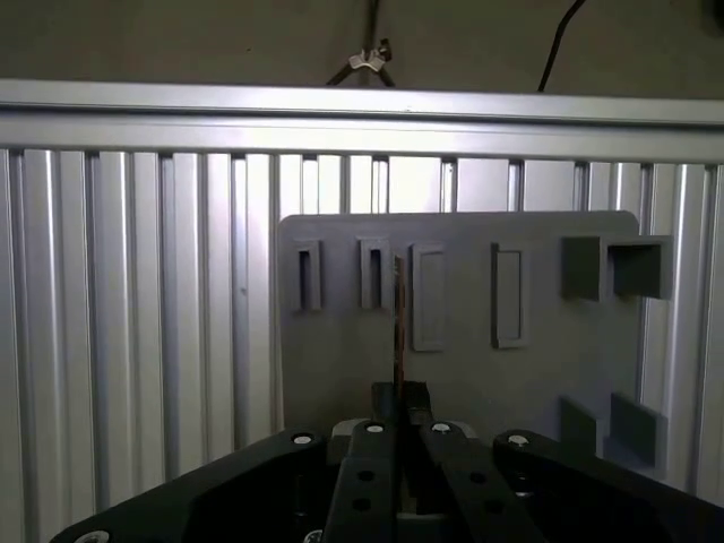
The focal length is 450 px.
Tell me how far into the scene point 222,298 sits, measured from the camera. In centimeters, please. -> 25.3 cm.
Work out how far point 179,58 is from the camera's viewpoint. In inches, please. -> 37.7 in.
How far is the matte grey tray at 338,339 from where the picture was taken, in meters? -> 0.249 m.
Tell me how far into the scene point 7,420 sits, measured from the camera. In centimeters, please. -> 25.1 cm.
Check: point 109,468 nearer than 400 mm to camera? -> Yes.
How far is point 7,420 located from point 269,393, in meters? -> 0.149 m.
